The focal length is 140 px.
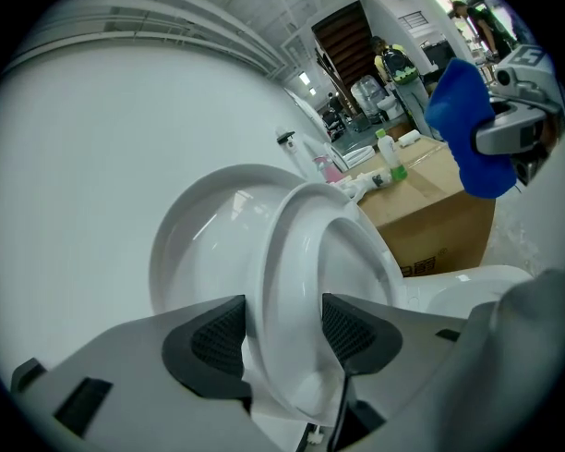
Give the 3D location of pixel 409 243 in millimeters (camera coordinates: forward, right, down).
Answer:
(329, 380, 51)

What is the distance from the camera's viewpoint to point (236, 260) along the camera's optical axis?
0.530 ft

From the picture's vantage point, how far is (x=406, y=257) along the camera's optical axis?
13.91 inches

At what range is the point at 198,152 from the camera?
52.5 cm

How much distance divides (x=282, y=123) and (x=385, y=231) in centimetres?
168.6

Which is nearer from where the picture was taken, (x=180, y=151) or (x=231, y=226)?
(x=231, y=226)

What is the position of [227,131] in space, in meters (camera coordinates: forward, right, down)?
(0.709, -0.327, -0.562)

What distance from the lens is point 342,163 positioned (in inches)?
43.56

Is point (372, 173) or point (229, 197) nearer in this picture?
point (229, 197)

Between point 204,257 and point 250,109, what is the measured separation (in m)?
1.420

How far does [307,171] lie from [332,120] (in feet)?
14.974

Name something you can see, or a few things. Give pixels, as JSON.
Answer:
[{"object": "seat", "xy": [293, 272]}]

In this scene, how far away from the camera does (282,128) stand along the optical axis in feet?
3.714

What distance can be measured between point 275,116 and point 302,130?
0.720 meters

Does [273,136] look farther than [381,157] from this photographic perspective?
Yes

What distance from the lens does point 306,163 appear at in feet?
4.712

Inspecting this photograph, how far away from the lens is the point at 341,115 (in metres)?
3.901

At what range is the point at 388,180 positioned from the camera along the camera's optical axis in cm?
44.3
